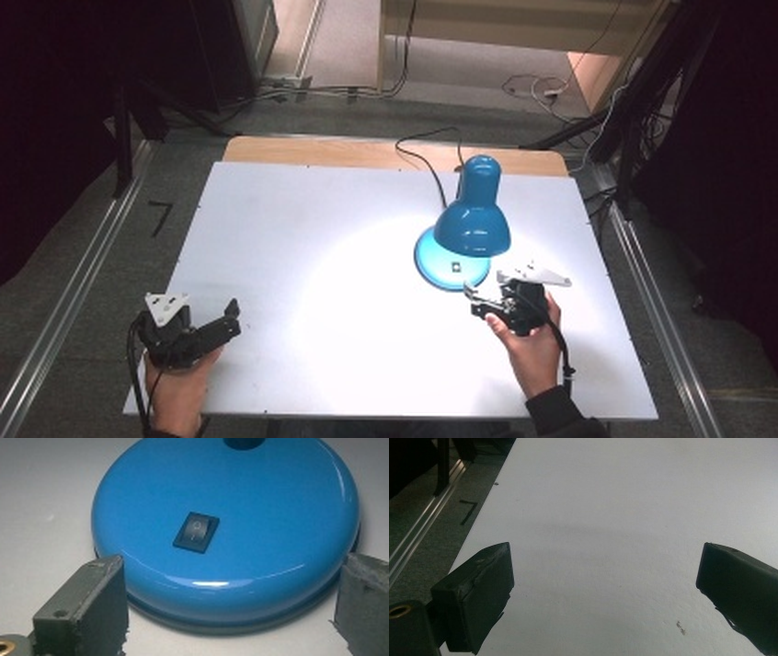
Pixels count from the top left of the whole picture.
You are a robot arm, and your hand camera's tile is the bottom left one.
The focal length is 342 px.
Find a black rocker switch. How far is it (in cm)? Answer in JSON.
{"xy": [196, 532], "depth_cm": 15.6}
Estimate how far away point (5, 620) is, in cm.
16.9
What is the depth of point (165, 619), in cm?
15.8
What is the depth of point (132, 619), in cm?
16.5
